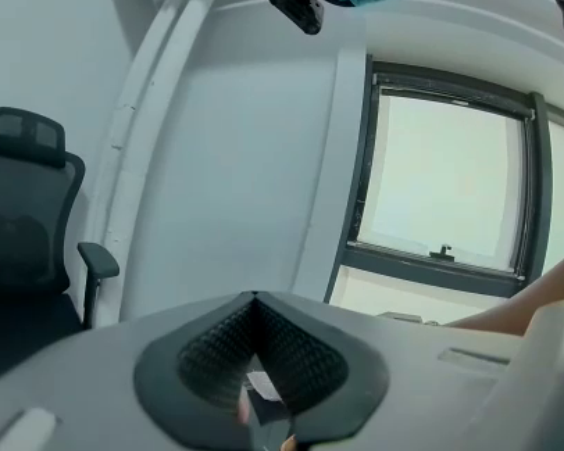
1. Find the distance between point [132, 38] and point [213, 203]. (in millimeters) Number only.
1056
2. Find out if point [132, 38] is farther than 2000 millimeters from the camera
No.
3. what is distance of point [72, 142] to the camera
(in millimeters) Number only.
619
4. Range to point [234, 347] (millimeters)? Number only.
92
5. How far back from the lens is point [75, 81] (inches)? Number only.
20.4
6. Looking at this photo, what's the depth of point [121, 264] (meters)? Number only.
0.597
